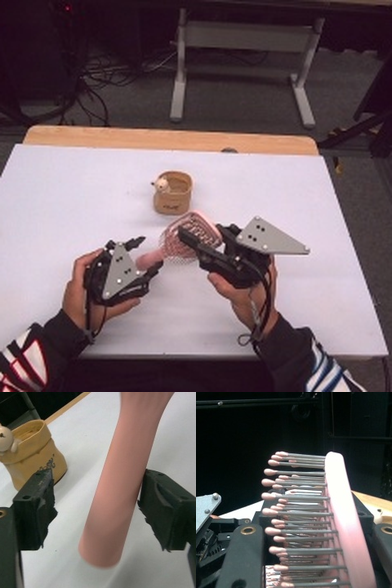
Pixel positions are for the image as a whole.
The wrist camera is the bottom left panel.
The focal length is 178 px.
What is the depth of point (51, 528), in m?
0.204
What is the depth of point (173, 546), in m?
0.079
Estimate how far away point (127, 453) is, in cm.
9.5
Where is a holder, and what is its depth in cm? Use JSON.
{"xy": [36, 458], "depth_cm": 22.3}
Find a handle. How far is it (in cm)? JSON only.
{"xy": [121, 485], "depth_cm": 9.4}
